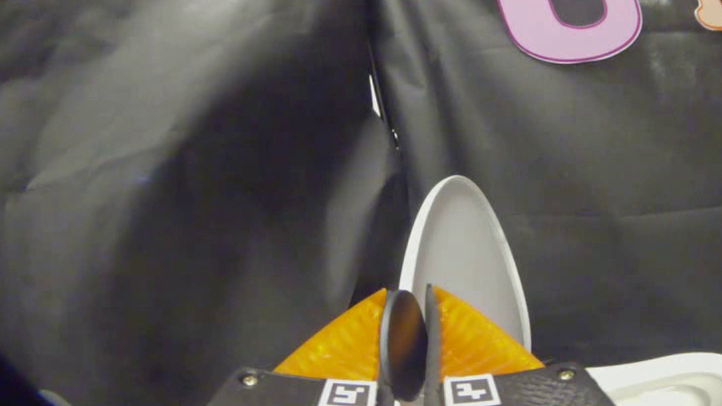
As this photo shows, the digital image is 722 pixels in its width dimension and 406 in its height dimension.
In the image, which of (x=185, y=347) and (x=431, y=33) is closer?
(x=185, y=347)

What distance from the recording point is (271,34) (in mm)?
376

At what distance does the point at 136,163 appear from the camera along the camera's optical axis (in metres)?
0.282

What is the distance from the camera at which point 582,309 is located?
0.585 metres

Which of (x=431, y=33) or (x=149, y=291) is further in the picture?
(x=431, y=33)

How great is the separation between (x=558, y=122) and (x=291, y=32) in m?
0.517

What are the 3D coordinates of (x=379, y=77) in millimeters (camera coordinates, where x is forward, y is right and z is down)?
(591, 31, -278)

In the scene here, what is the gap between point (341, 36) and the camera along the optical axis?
481 millimetres

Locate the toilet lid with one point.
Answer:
(465, 254)

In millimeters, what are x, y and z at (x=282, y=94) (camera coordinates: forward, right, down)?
(412, -111, -164)

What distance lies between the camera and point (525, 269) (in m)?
0.651

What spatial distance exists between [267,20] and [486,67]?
0.451 m

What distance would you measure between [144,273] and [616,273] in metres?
0.803

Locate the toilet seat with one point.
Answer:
[669,394]

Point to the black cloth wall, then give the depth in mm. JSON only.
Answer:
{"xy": [163, 145], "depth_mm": 299}

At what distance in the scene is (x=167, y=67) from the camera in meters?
0.301

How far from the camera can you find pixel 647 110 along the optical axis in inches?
16.16

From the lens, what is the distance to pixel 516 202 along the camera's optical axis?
0.625 m

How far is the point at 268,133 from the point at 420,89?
31.3cm

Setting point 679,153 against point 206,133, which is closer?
point 206,133
